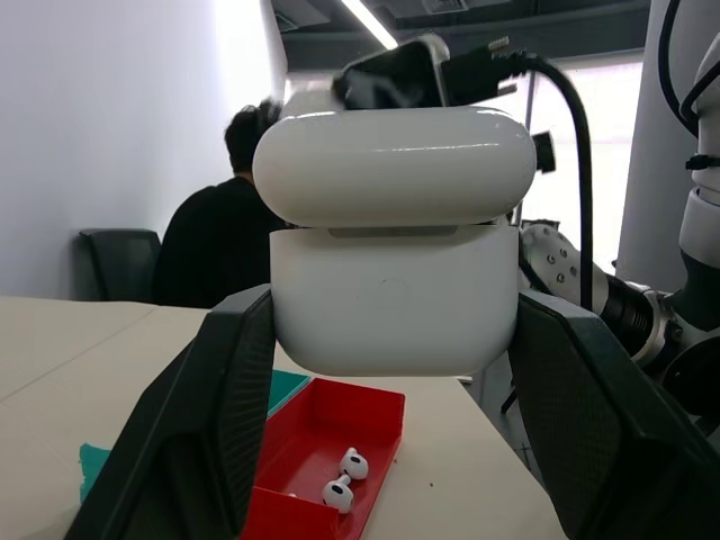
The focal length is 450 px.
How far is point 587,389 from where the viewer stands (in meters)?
0.065

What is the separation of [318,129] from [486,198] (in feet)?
0.103

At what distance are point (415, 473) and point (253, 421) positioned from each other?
30.7cm

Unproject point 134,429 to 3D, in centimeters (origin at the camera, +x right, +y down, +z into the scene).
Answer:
(-3.2, 2.2, 6.2)

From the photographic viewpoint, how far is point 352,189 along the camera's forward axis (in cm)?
7.6

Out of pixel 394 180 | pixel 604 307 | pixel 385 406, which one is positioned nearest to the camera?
pixel 394 180

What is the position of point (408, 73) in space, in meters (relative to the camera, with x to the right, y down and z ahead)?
(0.021, -0.086, 0.192)

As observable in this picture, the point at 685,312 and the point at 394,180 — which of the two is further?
the point at 685,312

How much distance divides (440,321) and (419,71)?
0.141 m

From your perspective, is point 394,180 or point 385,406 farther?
point 385,406

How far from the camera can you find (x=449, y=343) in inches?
3.37

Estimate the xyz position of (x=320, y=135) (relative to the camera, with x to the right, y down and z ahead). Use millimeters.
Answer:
(-7, -24, 77)

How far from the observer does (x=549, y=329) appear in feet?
0.258

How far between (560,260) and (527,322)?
0.196 metres

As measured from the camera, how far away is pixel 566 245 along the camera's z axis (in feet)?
0.880

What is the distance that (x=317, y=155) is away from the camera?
76 mm

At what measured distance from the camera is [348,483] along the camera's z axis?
0.932ft

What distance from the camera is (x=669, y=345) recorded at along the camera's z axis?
0.274m

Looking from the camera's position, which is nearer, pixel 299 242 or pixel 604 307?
pixel 299 242

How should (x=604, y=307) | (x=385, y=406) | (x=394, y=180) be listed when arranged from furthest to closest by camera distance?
(x=385, y=406)
(x=604, y=307)
(x=394, y=180)

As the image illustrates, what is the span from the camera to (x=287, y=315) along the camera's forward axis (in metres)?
0.091

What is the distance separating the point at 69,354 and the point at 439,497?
0.455m
